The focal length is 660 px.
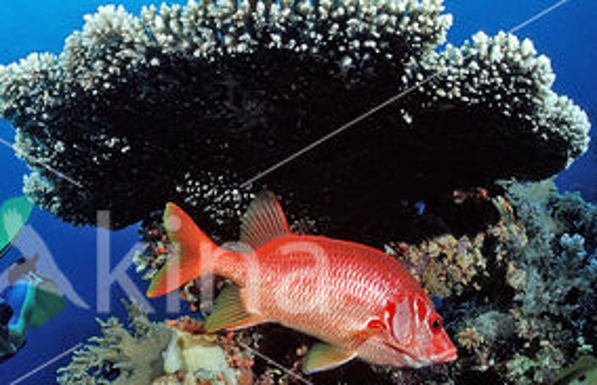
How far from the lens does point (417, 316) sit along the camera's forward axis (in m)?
2.16

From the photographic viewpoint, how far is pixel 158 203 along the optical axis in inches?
138

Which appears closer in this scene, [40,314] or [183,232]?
[183,232]

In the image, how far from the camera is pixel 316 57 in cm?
279

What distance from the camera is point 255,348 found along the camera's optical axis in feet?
10.3

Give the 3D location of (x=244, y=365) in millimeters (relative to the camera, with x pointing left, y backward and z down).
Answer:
(242, -2921, 773)

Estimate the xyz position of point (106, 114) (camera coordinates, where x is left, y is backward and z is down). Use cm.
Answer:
(89, -300, -36)

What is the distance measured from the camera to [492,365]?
3206 millimetres

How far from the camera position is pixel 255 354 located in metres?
3.06

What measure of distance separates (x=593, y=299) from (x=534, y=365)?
919 millimetres

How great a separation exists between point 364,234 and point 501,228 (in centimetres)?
67

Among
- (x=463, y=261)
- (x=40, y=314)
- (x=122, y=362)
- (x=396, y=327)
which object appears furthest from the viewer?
(x=40, y=314)

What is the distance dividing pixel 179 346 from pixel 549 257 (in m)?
1.80

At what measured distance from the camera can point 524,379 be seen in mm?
3151

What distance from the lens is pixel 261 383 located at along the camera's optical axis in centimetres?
304

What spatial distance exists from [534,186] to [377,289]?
90.1 inches

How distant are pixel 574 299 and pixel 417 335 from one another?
163cm

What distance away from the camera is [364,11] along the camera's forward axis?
274 cm

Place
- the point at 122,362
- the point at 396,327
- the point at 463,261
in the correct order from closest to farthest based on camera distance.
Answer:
the point at 396,327 → the point at 122,362 → the point at 463,261

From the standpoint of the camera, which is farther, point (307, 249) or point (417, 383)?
point (417, 383)

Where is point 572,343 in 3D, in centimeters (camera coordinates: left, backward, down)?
(-121, -328, 70)

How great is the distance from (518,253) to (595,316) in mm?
866

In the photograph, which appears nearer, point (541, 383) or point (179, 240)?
point (179, 240)
